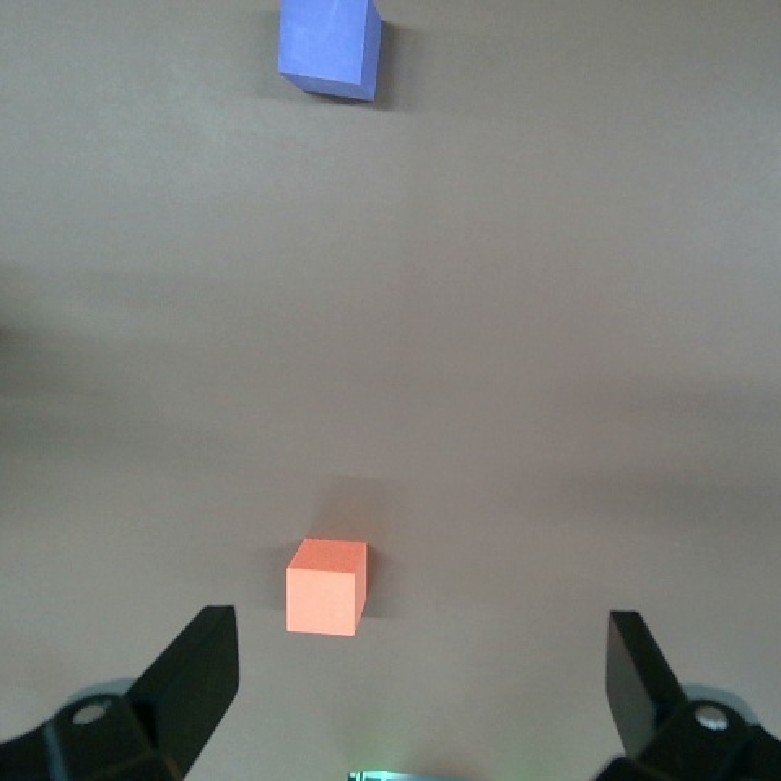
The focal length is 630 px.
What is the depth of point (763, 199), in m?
0.52
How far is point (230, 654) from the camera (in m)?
0.15
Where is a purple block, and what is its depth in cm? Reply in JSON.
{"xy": [331, 47], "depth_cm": 43.7}
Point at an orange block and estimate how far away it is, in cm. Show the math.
Location: (329, 586)
Endpoints: (322, 633), (330, 539)
Size in pixels = √((330 − 322)² + (633 − 539)²) = 94 px
Real size ≈ 8.3 cm
Distance = focal length × real size / size in pixels = 630 × 8.3 / 94 = 55.6 cm
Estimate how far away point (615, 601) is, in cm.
61.2
